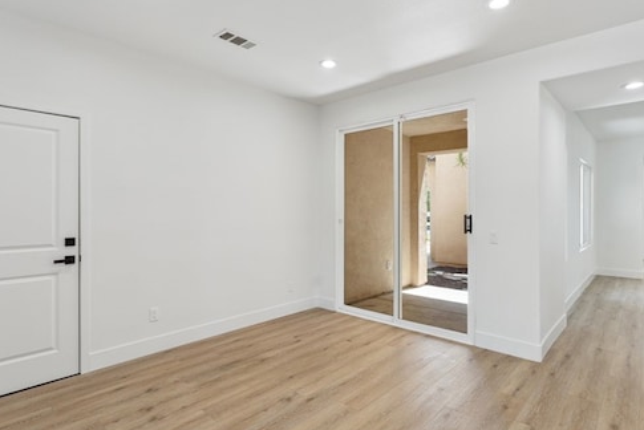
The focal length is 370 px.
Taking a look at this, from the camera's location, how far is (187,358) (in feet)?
11.3

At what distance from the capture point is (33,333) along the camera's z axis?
9.64ft

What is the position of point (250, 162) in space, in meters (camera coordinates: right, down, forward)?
(-0.84, -0.62, 4.44)

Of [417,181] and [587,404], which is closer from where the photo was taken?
[587,404]

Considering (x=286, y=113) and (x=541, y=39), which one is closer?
(x=541, y=39)

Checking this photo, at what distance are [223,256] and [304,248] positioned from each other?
1.27 metres

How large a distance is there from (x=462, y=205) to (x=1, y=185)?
17.5 feet

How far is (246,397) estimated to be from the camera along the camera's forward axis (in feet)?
8.99

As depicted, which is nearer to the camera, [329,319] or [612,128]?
[329,319]

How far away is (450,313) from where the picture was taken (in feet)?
14.7

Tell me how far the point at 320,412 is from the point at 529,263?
2272 mm

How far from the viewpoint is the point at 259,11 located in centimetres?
277

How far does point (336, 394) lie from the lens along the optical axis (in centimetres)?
277

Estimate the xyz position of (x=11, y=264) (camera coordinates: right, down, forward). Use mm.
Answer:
(-2321, 373, 2842)

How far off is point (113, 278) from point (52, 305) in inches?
18.6

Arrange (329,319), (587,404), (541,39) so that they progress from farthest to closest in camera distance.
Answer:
(329,319), (541,39), (587,404)

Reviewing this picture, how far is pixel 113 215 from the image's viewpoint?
3332 millimetres

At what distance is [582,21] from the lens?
9.24ft

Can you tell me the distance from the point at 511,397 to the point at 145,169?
360 centimetres

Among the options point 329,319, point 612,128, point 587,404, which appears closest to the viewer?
point 587,404

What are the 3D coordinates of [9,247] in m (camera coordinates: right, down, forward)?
(-2.33, 0.24, 2.84)

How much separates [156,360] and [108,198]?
1511 mm

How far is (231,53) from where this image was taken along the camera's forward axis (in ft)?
11.6
